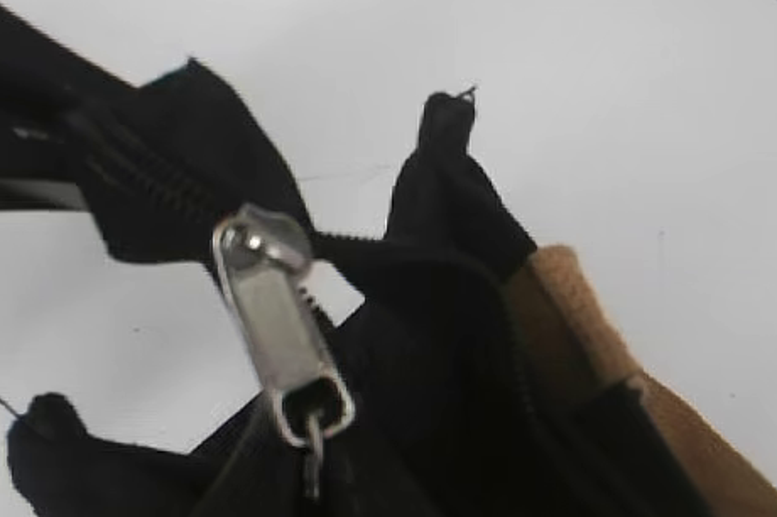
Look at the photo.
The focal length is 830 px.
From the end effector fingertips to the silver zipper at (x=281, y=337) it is 2.3cm.
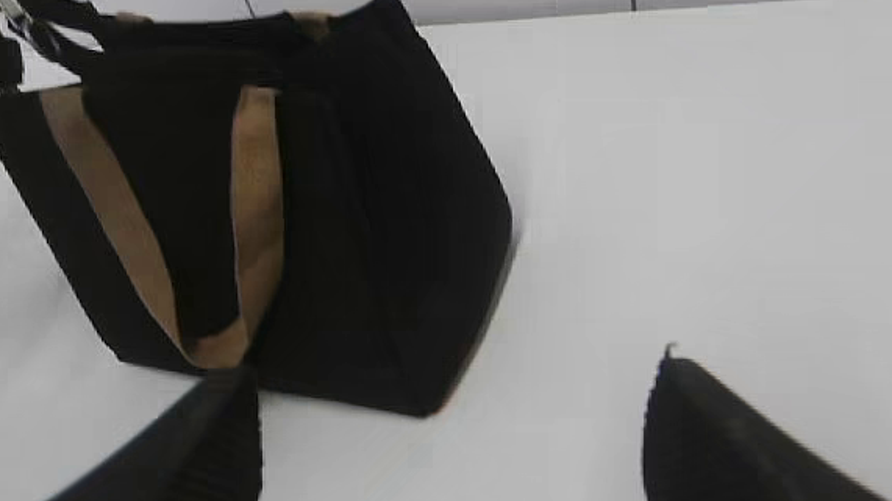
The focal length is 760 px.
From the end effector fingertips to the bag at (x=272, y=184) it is 25.9cm.
